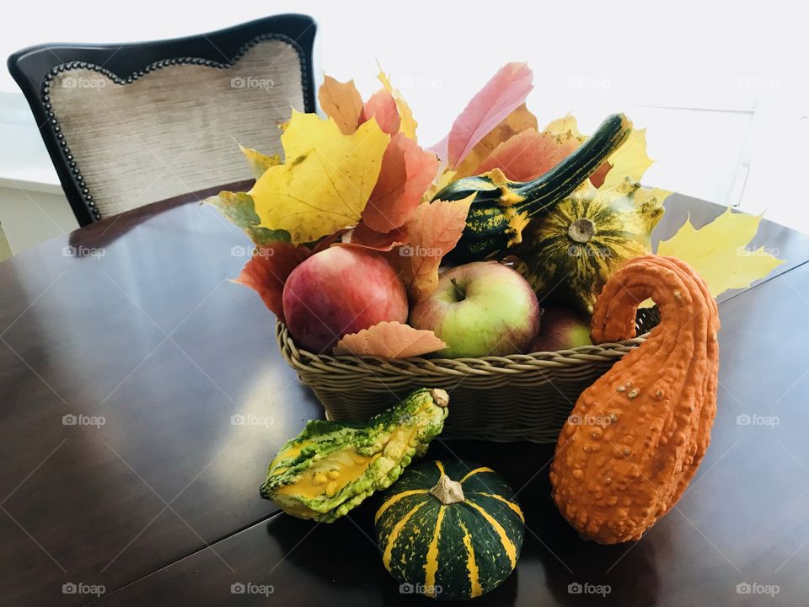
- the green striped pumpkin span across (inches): 3.2
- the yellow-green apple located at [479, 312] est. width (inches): 3.1
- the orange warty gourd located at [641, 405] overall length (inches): 6.4
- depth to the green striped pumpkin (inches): 19.2
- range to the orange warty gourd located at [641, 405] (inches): 19.7
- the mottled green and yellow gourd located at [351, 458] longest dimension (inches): 4.6
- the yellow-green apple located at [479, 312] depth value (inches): 21.7
